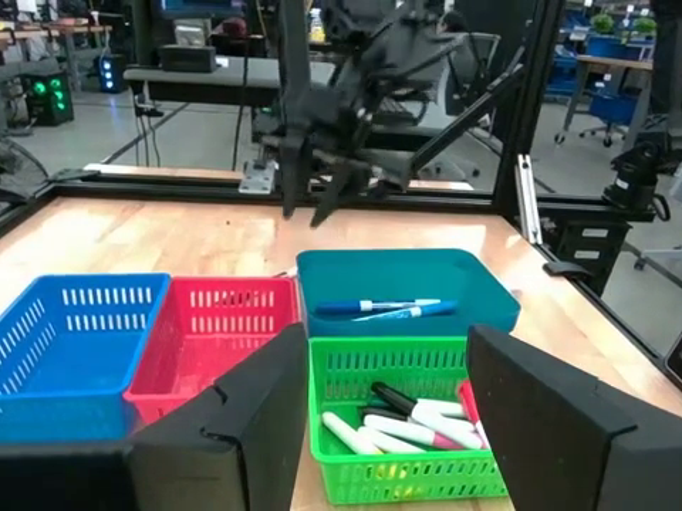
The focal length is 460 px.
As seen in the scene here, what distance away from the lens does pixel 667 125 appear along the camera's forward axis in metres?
0.724

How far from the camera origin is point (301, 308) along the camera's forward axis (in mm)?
366

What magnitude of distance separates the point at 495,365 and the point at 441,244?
576 millimetres

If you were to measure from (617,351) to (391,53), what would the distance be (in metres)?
0.365

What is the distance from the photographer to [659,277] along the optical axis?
231.8cm

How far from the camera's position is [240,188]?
2.443ft

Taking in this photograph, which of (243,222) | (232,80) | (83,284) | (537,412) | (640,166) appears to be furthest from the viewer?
(232,80)

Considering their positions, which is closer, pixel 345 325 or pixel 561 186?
pixel 345 325

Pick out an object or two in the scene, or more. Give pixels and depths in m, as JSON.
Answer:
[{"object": "teal bin", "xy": [402, 277], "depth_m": 0.471}, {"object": "green bin", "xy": [398, 427], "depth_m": 0.317}]

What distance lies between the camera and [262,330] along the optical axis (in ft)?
1.399

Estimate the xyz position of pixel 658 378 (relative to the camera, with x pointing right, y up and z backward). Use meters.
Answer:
(0.292, -0.113, -0.417)

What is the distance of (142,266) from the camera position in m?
0.534

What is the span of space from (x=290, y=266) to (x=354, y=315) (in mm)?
132

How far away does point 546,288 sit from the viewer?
0.558m

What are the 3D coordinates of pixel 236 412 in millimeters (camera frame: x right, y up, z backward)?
(-15, -22, -65)

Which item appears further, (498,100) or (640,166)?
(640,166)

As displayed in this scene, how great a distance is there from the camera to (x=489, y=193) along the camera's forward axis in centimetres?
81.4

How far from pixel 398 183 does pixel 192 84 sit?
2.456 ft
